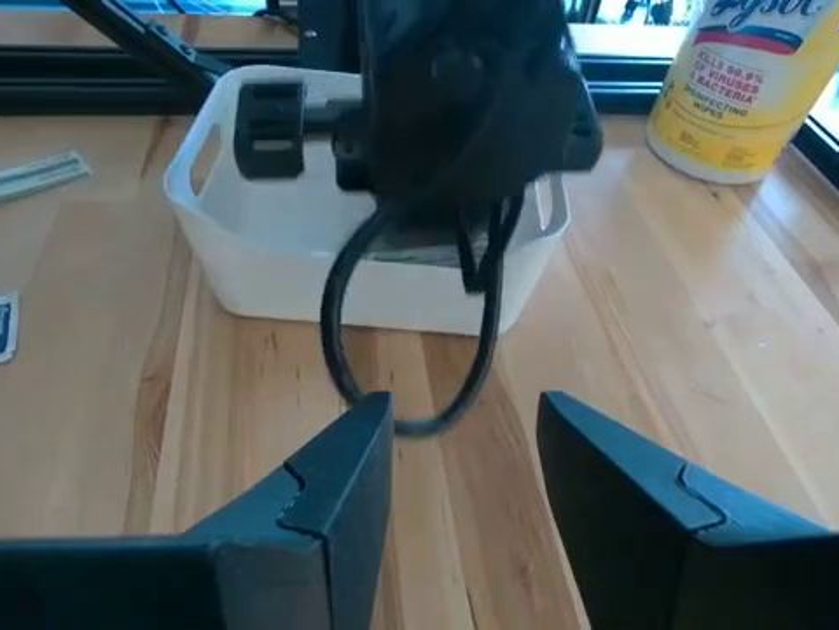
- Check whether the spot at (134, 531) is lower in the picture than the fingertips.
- Yes.
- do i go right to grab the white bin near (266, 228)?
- No.
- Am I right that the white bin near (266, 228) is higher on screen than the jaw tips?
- Yes.
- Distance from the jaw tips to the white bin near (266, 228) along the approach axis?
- 10.5 inches.
